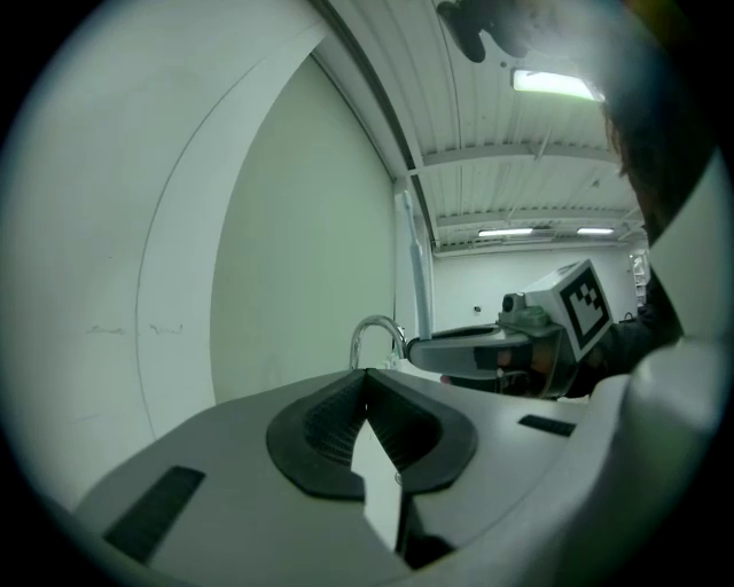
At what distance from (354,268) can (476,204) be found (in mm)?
2756

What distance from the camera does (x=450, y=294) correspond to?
3992 millimetres

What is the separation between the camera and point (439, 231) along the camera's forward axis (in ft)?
10.770

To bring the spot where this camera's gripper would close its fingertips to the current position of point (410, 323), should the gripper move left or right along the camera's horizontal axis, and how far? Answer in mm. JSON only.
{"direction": "right", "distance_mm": 387}

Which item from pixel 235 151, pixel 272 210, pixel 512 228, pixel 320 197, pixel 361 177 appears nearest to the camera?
pixel 235 151

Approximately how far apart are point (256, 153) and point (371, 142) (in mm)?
1194

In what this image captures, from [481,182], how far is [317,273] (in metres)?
2.601

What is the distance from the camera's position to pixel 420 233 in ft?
7.776

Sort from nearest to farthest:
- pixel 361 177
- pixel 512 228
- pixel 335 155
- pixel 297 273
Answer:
pixel 297 273, pixel 335 155, pixel 361 177, pixel 512 228

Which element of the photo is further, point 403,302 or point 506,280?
point 506,280

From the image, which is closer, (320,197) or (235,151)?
(235,151)

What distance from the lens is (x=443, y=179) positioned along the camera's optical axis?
6.404 feet

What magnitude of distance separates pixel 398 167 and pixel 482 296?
3.560 metres

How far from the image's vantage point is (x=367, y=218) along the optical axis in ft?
3.489

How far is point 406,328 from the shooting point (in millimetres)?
1483

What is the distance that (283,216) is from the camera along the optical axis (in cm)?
49.6

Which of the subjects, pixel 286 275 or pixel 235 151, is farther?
pixel 286 275

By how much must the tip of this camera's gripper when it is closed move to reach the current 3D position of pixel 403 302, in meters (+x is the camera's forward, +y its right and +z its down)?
(1.406, 0.331, 0.049)

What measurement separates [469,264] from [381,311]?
145.39 inches

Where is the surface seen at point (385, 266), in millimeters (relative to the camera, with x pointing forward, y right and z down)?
(1335, 162, -189)

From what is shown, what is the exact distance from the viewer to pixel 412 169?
1639mm

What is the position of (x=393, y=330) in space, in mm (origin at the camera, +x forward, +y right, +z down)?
(310, 53, 74)

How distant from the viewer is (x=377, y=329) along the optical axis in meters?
1.167

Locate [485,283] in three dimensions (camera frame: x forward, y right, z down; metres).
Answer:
(3.672, 2.903, -0.167)

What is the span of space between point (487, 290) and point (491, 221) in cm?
176.8

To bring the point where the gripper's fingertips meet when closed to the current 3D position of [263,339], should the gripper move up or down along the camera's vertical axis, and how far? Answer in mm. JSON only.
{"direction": "down", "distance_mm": 83}

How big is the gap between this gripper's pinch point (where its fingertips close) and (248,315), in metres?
0.418
